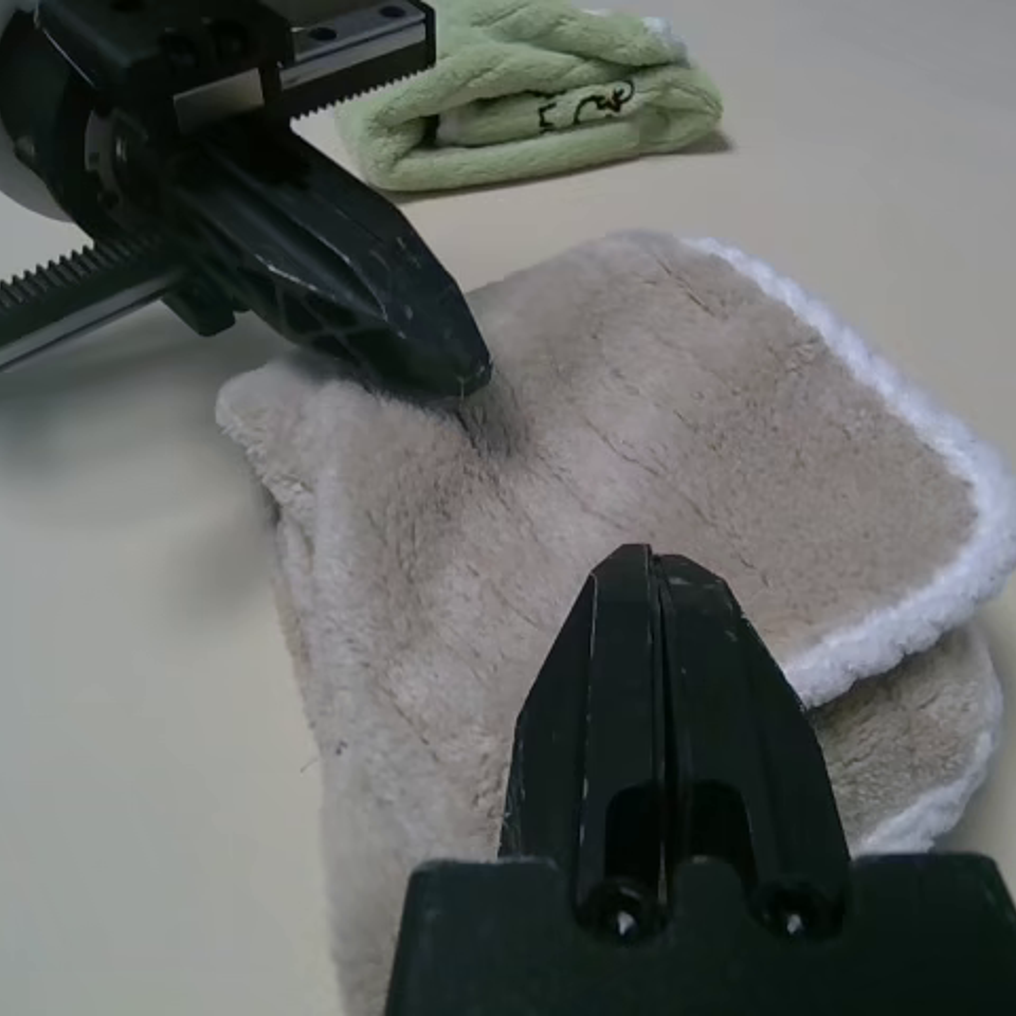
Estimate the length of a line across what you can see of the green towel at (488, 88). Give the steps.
Actual span ≈ 16.1 cm
Opposite edges: (345, 107), (688, 64)
Span in pixels = √((688 − 345)² + (107 − 64)²) = 346 px
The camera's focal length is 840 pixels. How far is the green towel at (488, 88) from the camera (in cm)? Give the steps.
Distance from the camera = focal length × actual span ÷ span in pixels = 840 × 16.1 ÷ 346 = 39.1 cm
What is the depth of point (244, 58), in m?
0.169
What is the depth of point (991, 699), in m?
0.137
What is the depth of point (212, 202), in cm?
17.1
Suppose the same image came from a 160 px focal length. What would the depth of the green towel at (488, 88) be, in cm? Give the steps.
Distance from the camera = focal length × actual span ÷ span in pixels = 160 × 16.1 ÷ 346 = 7.4 cm
